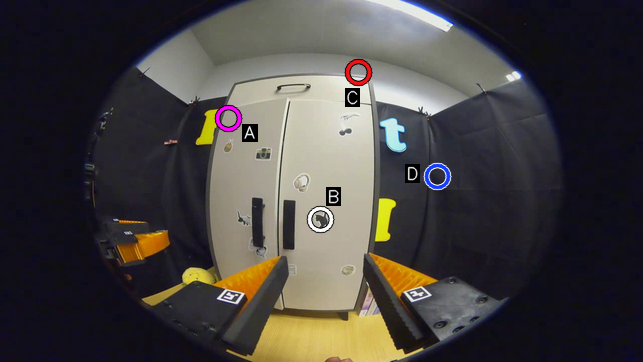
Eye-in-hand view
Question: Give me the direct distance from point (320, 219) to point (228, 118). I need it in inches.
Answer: It comes to 18.4 inches.

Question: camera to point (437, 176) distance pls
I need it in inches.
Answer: Approximately 37.6 inches.

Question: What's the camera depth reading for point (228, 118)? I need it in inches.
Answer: The depth is 16.9 inches.

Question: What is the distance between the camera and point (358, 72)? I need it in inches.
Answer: It's about 45.1 inches away.

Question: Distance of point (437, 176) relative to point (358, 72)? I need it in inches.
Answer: I get 49.5 inches.

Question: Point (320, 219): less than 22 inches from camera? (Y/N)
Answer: Y

